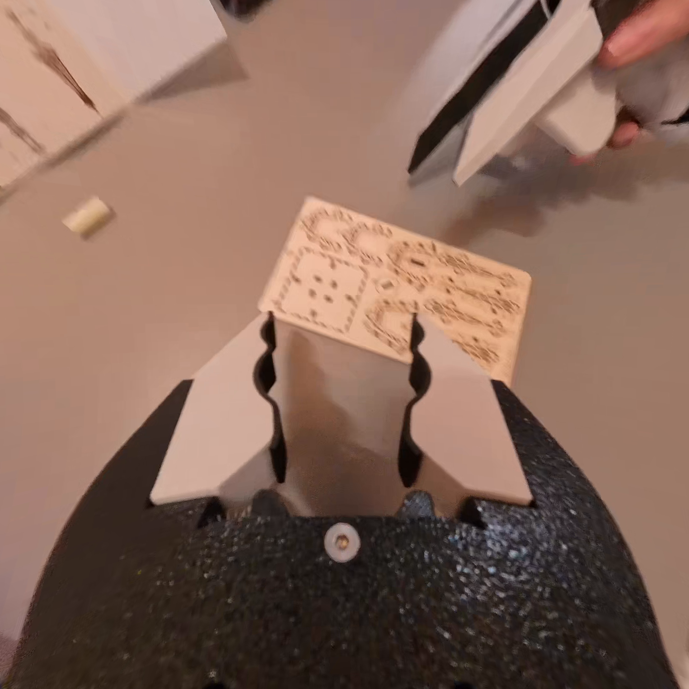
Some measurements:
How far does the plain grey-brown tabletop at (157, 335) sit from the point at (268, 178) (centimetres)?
They're about 13.2 centimetres apart.

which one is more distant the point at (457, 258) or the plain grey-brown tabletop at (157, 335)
The point at (457, 258) is deeper.

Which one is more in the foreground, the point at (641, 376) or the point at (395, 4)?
The point at (641, 376) is closer.

